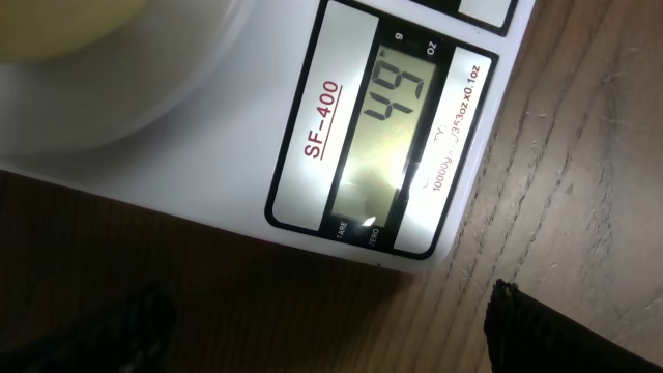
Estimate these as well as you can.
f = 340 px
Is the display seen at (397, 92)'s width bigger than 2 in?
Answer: Nope
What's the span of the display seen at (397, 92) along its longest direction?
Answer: Somewhere around 2.0 in.
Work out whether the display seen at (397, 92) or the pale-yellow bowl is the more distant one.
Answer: Looks like the display.
